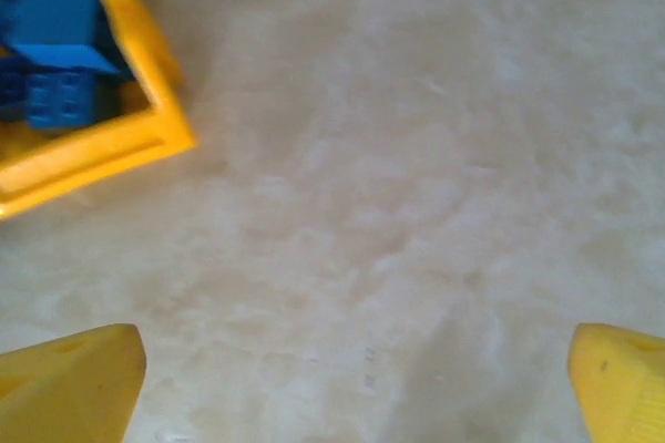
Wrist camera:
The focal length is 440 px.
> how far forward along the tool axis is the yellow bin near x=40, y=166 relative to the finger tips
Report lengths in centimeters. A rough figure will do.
about 14 cm
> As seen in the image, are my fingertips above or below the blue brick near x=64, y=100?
below
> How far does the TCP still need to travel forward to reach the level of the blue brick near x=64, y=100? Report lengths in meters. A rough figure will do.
about 0.16 m
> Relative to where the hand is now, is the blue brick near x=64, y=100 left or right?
left
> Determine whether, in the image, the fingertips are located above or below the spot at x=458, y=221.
below
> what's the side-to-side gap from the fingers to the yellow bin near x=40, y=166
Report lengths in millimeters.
164 mm to the left
